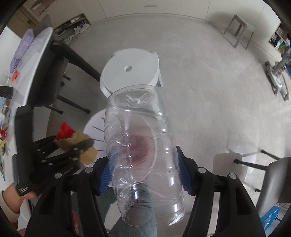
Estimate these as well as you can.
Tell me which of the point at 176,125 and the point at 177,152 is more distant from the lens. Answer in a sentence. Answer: It's the point at 176,125.
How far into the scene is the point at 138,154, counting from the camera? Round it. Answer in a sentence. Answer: Its depth is about 4 in.
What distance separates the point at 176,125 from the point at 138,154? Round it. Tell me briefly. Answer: Best guess: 30 in.
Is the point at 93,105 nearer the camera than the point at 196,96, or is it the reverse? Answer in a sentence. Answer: I'd say the point at 196,96.
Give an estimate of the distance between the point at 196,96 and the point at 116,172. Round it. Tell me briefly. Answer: Looks like 35 in.
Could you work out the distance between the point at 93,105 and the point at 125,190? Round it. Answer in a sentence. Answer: My estimate is 40 in.
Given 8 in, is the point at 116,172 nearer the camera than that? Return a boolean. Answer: True
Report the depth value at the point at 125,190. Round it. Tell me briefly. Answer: Somewhere near 3 in.
